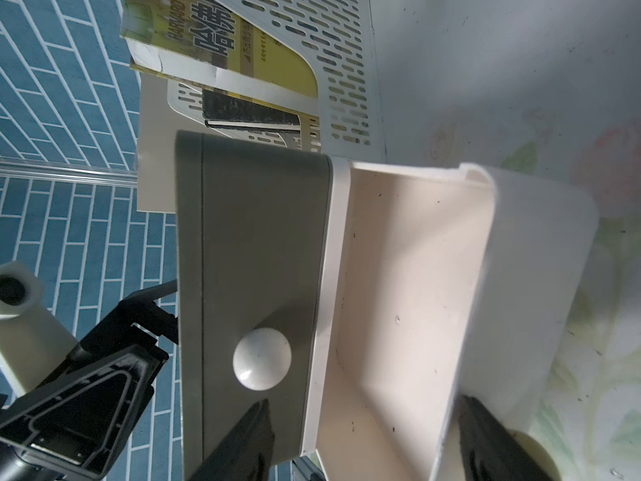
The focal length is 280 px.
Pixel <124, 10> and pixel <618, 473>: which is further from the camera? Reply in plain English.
Probably pixel <124, 10>.

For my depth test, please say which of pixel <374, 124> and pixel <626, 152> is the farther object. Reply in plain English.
Pixel <374, 124> is deeper.

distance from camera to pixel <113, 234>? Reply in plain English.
The depth is 849 mm.

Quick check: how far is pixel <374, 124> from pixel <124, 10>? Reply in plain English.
Looks like 270 mm.

